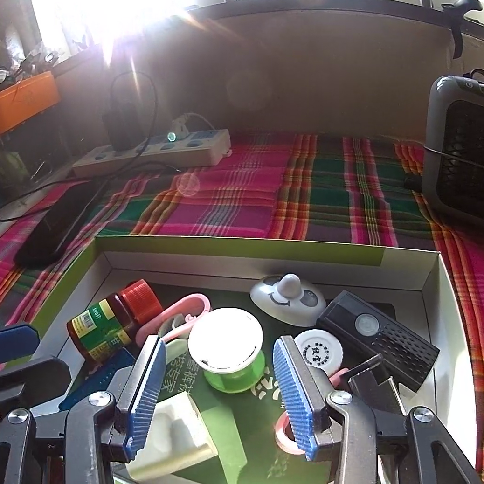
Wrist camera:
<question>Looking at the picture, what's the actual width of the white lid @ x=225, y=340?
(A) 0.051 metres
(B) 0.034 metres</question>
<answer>B</answer>
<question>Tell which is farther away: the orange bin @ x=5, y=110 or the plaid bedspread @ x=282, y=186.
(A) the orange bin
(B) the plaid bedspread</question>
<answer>A</answer>
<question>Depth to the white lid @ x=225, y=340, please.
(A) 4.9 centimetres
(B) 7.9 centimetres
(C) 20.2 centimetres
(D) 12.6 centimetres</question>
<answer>D</answer>
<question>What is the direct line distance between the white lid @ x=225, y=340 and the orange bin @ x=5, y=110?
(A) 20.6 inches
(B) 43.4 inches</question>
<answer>A</answer>
